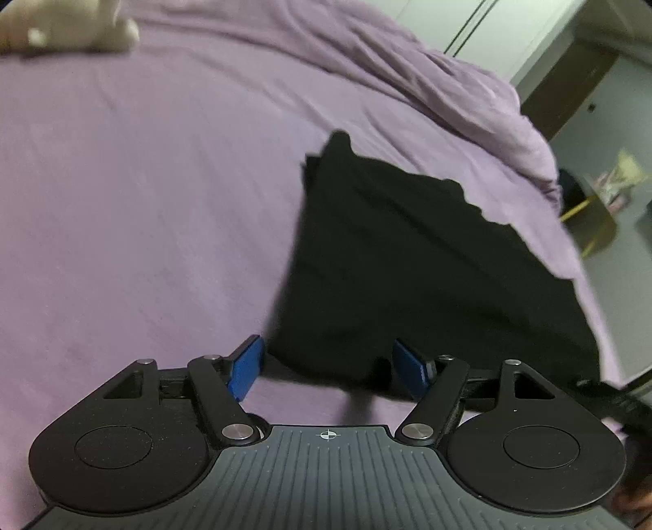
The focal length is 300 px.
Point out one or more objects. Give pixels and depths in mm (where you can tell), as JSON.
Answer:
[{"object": "yellow-legged stand", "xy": [591, 212]}, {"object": "black garment", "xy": [424, 265], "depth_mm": 245}, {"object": "purple bedspread", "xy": [143, 204], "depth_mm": 170}]

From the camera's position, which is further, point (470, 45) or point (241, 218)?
point (470, 45)

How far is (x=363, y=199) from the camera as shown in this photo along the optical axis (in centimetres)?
26.3

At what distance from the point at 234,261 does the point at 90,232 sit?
9.4cm

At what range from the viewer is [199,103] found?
0.866ft

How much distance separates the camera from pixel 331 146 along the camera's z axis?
293 millimetres

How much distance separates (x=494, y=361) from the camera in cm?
19.7

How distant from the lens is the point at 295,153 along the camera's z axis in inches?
10.92

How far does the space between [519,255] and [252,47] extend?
1.829 ft

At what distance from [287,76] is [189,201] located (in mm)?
336

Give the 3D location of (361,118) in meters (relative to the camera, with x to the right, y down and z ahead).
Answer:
(0.052, -0.223, 0.407)

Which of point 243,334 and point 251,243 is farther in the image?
point 251,243

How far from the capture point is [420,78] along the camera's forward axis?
563 mm

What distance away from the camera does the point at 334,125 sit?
0.353m

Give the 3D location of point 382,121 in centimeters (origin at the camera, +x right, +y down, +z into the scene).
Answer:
(8.8, -23.6, 43.5)

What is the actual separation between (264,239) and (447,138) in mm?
517

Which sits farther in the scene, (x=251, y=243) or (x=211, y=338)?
(x=251, y=243)

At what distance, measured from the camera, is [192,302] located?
0.152m
